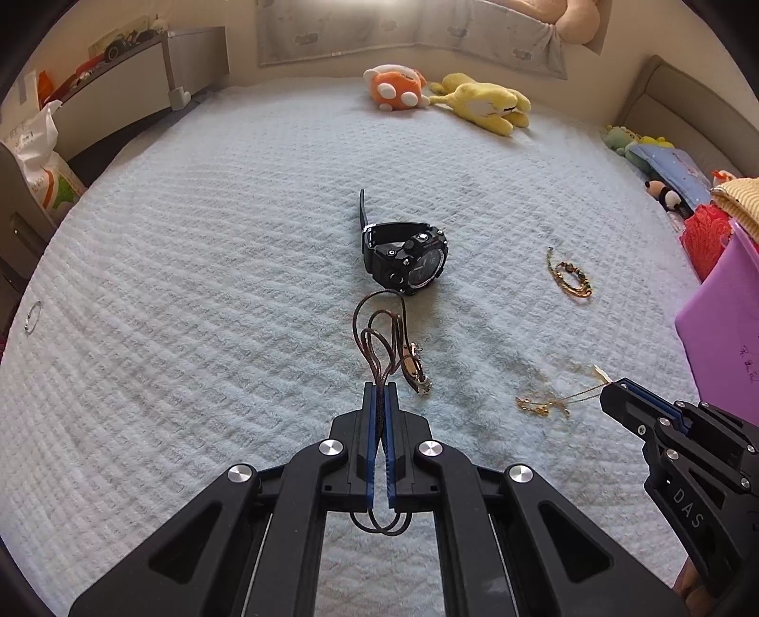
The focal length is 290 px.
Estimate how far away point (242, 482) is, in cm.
6.1
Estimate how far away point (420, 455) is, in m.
0.075
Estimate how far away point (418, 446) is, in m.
0.078
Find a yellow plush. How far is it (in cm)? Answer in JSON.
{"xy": [494, 107], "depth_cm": 45.7}
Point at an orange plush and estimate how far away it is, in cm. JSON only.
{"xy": [396, 86], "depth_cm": 45.6}
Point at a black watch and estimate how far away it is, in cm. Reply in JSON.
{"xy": [404, 256], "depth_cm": 20.6}
